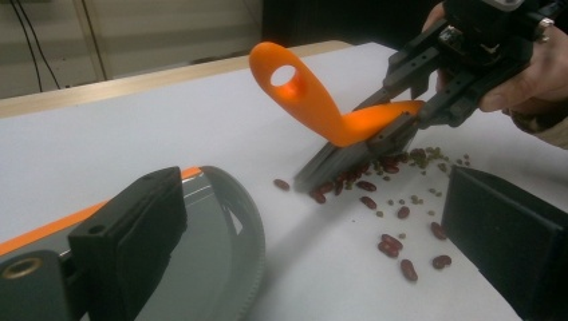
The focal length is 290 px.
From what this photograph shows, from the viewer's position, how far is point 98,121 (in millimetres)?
306

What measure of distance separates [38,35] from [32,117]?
1.084m

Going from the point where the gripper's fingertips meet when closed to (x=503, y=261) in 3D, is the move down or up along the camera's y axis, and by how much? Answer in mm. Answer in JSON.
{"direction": "down", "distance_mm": 17}

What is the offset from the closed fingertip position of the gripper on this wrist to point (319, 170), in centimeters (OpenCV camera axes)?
(2.0, 0.2, 13.3)

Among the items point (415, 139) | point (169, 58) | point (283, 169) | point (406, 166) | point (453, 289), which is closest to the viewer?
point (453, 289)

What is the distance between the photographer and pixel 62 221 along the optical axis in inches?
7.94

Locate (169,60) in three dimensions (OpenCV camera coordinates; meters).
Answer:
(-0.580, -0.507, 1.477)

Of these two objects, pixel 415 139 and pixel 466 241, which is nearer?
pixel 466 241

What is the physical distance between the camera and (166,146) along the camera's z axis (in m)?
0.284

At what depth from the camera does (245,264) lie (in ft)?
0.562

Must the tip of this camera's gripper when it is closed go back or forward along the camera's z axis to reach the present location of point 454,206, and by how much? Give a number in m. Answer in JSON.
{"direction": "back", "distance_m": 0.028}

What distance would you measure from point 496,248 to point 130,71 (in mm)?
1592

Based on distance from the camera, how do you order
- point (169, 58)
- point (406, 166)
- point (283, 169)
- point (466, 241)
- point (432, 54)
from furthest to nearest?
point (169, 58) → point (406, 166) → point (283, 169) → point (432, 54) → point (466, 241)

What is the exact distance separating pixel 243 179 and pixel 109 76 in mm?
1371

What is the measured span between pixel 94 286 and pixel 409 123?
0.714 feet

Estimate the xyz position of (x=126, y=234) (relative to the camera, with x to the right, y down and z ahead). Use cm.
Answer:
(-3.4, 1.6, 6.2)

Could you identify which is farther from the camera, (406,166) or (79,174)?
(406,166)

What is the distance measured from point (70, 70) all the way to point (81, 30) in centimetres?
17.0

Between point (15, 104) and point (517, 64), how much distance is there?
1.690ft

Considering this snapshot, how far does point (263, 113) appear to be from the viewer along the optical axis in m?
0.353

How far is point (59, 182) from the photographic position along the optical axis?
0.760 ft

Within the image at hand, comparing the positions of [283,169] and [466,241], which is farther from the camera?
[283,169]

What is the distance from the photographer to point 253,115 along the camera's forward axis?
34.7 cm

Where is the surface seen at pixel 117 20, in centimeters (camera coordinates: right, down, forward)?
(-71.2, -59.9, 123.5)

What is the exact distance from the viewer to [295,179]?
0.865 feet

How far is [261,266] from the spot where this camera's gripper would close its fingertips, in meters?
0.070

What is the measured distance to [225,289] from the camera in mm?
173
